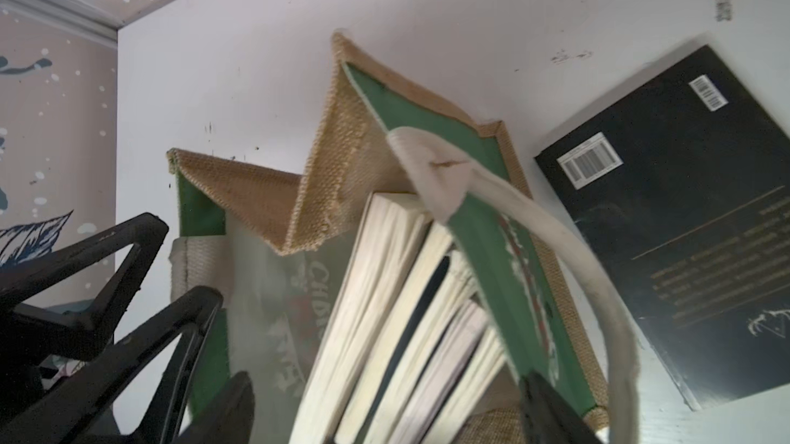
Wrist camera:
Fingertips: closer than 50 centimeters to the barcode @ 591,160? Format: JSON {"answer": true}
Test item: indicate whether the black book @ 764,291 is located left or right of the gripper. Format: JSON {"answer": "right"}
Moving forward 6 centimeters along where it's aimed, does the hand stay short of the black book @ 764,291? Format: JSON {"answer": true}
